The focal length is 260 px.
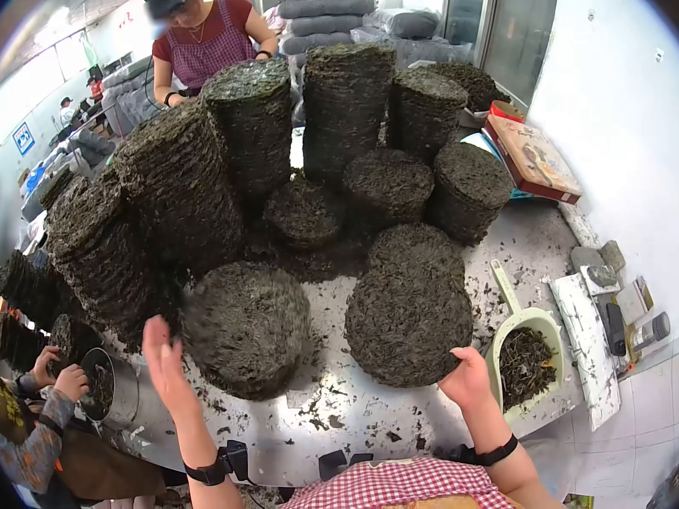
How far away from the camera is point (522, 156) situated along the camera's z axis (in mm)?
636

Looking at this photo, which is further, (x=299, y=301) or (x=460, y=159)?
(x=460, y=159)

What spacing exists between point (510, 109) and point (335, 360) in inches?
50.05

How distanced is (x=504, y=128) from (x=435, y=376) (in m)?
0.89

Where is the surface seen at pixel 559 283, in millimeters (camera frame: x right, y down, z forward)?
(641, 76, 558)

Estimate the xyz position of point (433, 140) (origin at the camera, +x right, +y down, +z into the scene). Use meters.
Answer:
(0.244, -0.300, 0.609)

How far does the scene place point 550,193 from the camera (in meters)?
0.61

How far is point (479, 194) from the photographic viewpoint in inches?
20.21

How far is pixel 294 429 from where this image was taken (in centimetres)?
41.6

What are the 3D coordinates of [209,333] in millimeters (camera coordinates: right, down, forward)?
(-193, 114, 340)

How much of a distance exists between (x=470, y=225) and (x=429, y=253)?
0.16 metres

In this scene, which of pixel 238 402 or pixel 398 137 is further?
pixel 398 137

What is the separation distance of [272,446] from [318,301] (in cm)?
33.3

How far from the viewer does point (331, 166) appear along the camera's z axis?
2.134ft

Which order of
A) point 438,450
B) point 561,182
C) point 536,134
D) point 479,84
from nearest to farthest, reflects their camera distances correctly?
point 438,450, point 561,182, point 536,134, point 479,84

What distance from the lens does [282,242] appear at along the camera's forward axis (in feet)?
2.08

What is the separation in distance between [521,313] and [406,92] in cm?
54.8

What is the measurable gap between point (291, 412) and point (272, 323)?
0.22 metres

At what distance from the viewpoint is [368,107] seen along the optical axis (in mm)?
520

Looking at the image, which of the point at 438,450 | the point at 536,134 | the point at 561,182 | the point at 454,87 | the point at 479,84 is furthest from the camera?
the point at 479,84

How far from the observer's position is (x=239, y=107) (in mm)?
425

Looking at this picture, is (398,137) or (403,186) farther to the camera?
(398,137)

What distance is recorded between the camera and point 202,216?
0.45m
